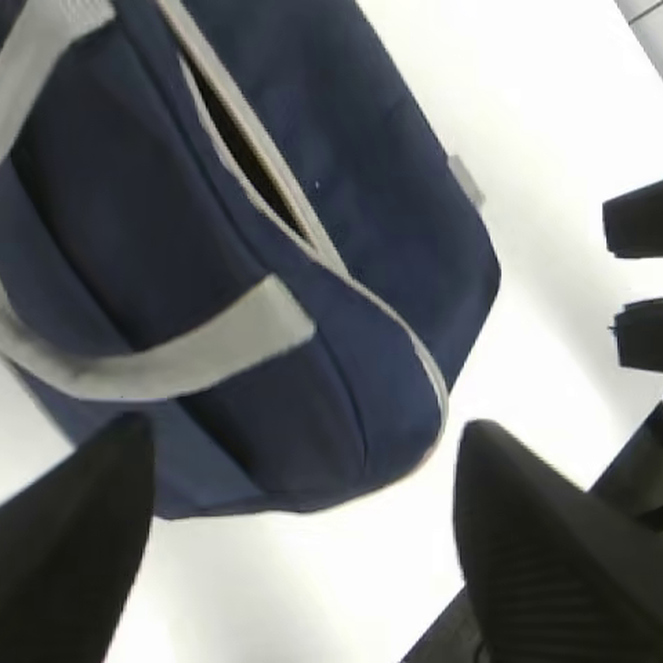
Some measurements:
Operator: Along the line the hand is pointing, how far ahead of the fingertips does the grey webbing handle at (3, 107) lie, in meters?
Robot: The remaining forward travel before the fingers are even with the grey webbing handle at (3, 107) is 0.102 m.
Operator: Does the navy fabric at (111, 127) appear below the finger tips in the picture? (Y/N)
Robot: N.
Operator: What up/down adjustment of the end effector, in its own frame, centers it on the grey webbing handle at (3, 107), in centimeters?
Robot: The up/down move of the end effector in its own frame that lines it up with the grey webbing handle at (3, 107) is 5.6 cm up.
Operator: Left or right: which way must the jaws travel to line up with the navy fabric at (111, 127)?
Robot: In the photo, the navy fabric at (111, 127) is found to the left of the gripper.
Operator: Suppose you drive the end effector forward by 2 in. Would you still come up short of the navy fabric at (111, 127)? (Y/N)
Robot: Y
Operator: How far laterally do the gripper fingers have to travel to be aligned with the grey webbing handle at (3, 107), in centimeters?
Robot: The left/right gap between the gripper fingers and the grey webbing handle at (3, 107) measures 8.8 cm to the left.
